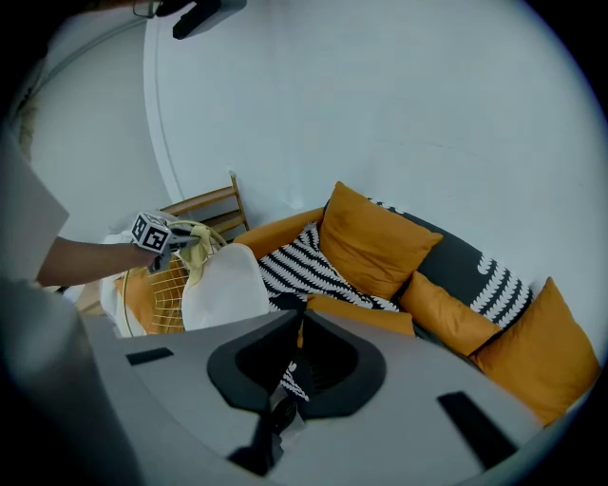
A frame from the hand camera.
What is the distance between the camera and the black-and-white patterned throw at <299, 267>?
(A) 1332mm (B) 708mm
B
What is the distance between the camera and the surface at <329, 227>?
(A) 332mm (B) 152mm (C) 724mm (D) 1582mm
C
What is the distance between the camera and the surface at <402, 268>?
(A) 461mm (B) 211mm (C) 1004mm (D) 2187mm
A
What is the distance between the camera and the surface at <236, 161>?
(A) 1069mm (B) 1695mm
A
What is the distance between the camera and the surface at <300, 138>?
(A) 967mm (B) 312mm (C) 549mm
A
